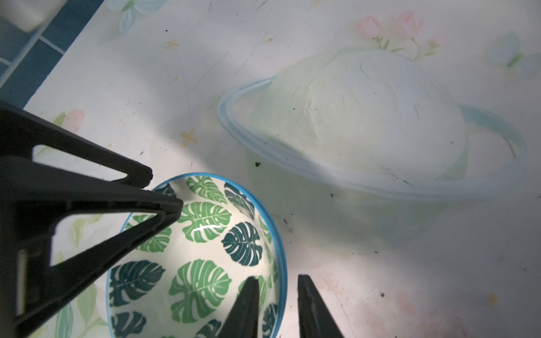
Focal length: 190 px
For alignment with the leaf-print bowl at (177, 282), the direction of travel is left.
In the eye-in-hand camera, the up/down gap between the gripper's aim and the leaf-print bowl at (177, 282) is 4.9 cm down.
